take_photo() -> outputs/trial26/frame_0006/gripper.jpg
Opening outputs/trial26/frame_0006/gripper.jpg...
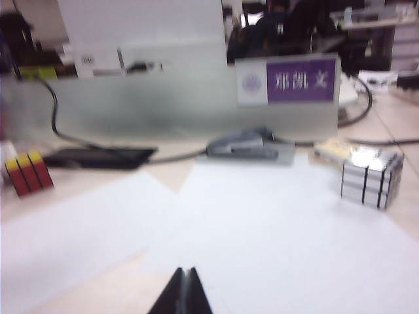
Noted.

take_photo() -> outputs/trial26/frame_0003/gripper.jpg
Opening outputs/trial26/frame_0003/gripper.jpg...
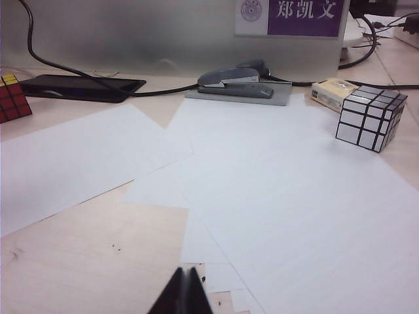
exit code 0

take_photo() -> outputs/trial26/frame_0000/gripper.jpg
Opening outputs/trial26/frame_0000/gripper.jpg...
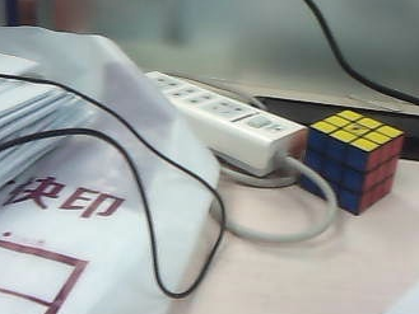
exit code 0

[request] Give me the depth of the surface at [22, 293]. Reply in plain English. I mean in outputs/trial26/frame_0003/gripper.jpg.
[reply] The camera is separated from the surface at [22, 293] by 0.236m.
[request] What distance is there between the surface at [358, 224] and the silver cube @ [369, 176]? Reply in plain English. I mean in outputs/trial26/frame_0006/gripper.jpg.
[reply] Straight-line distance, the surface at [358, 224] to the silver cube @ [369, 176]: 0.063m.
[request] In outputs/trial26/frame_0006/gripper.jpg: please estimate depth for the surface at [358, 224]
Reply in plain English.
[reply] Seen from the camera, the surface at [358, 224] lies at a depth of 0.361m.
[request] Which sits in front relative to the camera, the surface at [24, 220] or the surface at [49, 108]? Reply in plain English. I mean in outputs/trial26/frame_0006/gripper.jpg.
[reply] Depth-wise, of the surface at [24, 220] and the surface at [49, 108], the nearer is the surface at [24, 220].
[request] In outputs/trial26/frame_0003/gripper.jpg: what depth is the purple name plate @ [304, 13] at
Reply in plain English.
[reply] The camera is separated from the purple name plate @ [304, 13] by 0.499m.
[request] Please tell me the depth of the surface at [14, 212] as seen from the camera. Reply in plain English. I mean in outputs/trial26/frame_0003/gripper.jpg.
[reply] The distance from the camera to the surface at [14, 212] is 0.314m.
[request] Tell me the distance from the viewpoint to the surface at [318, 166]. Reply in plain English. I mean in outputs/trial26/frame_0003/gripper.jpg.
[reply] The camera sees the surface at [318, 166] at a depth of 0.354m.
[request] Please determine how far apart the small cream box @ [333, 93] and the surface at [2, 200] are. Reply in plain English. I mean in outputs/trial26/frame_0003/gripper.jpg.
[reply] The Euclidean distance from the small cream box @ [333, 93] to the surface at [2, 200] measures 0.461m.
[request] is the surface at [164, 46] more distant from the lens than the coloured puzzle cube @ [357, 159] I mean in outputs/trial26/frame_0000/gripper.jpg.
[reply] yes
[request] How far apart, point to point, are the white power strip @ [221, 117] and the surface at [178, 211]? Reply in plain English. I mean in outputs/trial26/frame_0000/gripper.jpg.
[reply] Taking depth into account, the white power strip @ [221, 117] and the surface at [178, 211] are 0.131m apart.
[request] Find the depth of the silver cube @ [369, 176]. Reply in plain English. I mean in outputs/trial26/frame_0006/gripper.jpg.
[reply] Along the camera's viewing axis, the silver cube @ [369, 176] is 0.376m out.
